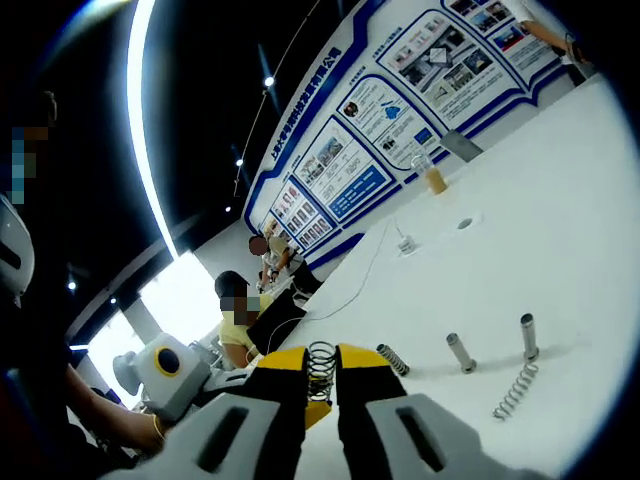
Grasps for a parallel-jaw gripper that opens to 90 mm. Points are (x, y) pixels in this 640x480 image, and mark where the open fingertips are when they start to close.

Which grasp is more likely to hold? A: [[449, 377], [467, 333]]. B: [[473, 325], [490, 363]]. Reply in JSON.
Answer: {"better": "A", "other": "slips"}

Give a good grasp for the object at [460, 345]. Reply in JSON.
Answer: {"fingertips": [[444, 364], [480, 345]]}

